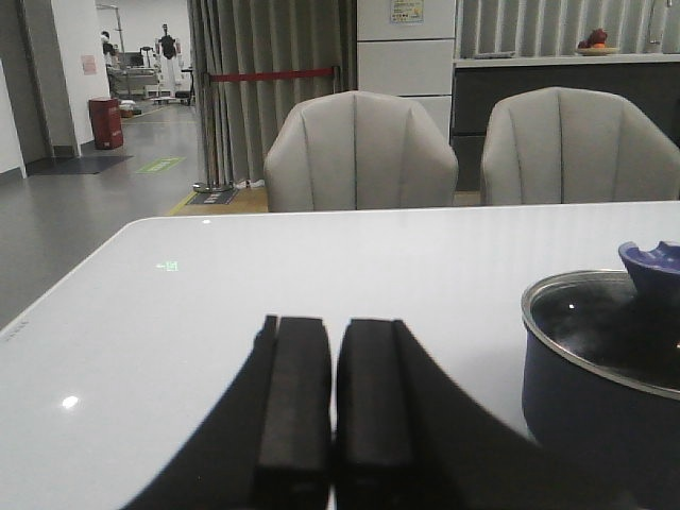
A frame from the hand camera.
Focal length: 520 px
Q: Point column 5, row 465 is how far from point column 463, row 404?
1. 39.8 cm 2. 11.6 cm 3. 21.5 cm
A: 1
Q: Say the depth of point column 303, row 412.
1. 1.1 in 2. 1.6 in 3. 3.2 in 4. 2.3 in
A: 3
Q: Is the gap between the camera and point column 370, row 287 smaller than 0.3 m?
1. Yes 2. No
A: 2
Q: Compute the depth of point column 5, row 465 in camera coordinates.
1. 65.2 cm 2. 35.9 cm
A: 2
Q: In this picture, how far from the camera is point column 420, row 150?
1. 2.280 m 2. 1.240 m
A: 2
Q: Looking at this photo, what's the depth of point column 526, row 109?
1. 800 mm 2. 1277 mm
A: 2
